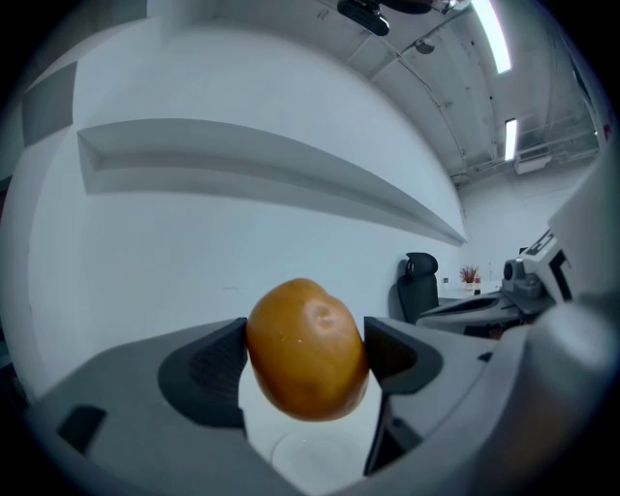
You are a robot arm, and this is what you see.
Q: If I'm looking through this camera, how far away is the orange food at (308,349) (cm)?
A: about 5.4 centimeters
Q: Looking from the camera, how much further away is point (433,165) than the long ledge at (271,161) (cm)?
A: about 99.3 centimeters
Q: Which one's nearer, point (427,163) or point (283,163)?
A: point (283,163)
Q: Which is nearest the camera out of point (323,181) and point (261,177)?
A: point (261,177)
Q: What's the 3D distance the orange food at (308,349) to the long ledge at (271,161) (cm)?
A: about 55.9 centimeters
